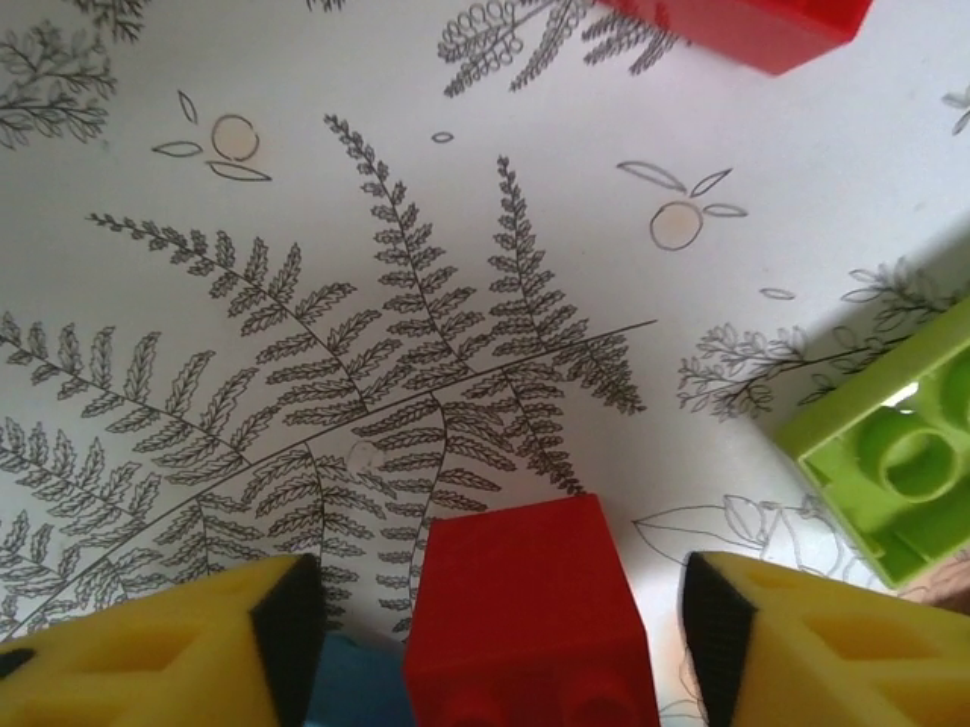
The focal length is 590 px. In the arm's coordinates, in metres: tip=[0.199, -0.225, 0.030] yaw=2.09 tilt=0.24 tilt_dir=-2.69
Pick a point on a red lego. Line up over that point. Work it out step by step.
Red lego: at (531, 636)
Going straight down, the gripper lands at: (501, 580)
Gap right in the picture ≈ 0.003 m
Gap up in the picture ≈ 0.003 m
Picture right, in the arm's axes = (cos(yaw), sin(yaw)) = (cos(2.09), sin(2.09)) = (-0.496, 0.868)
Picture up, in the arm's axes = (-sin(yaw), cos(yaw)) = (-0.868, -0.496)
Move = gap right × picture right + gap up × picture up = 0.003 × (-0.496, 0.868) + 0.003 × (-0.868, -0.496) = (-0.004, 0.001) m
Goal = tip + move = (0.199, -0.225) + (-0.004, 0.001) = (0.195, -0.224) m
Distance to move = √((-0.004)² + 0.001²) = 0.004 m
Lined up to begin with (within 0.02 m)? 0.004 < 0.02, so yes
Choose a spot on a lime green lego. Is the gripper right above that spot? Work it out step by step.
Lime green lego: at (884, 446)
Going straight down, the gripper lands at: (501, 580)
Gap right in the picture ≈ 0.063 m
Gap up in the picture ≈ 0.019 m
Picture right, in the arm's axes = (cos(yaw), sin(yaw)) = (cos(2.09), sin(2.09)) = (-0.496, 0.868)
Picture up, in the arm's axes = (-sin(yaw), cos(yaw)) = (-0.868, -0.496)
Move = gap right × picture right + gap up × picture up = 0.063 × (-0.496, 0.868) + 0.019 × (-0.868, -0.496) = (-0.048, 0.045) m
Goal = tip + move = (0.199, -0.225) + (-0.048, 0.045) = (0.151, -0.180) m
Distance to move = √((-0.048)² + 0.045²) = 0.066 m
Lined up (within 0.02 m)? 0.066 ≥ 0.02, so no
